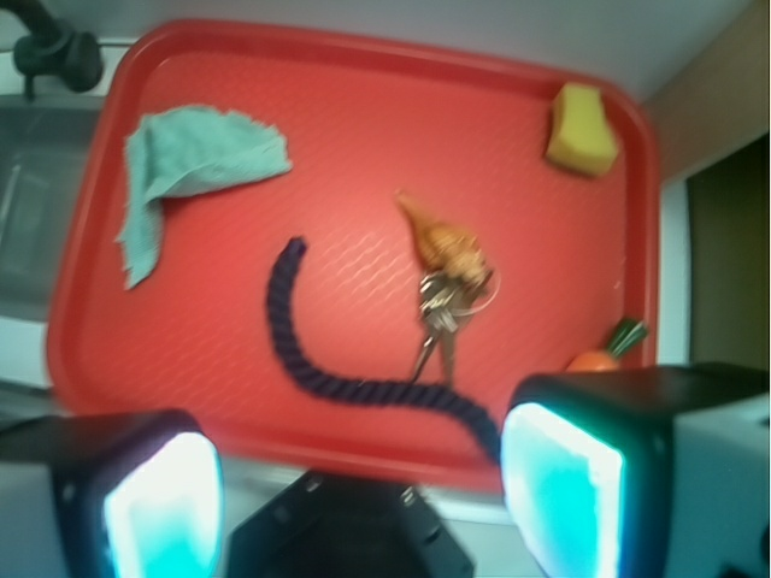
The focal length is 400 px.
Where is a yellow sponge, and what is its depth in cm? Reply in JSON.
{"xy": [582, 145], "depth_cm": 26.9}
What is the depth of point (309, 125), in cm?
28.7
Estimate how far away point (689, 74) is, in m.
0.26
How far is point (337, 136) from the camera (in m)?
0.29
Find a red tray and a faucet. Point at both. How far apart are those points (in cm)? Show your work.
Red tray: pixel (378, 117), depth ≈ 29.0 cm
Faucet: pixel (54, 51), depth ≈ 24.8 cm
Gap in the image plane ≈ 23.0 cm
Depth gap = 29.0 - 24.8 = 4.2 cm
Straight-line distance = √(gap in the image plane² + depth gap²) = √(23.0² + 4.2²) = 23.4 cm
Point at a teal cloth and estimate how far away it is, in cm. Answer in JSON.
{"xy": [186, 151], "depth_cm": 27.0}
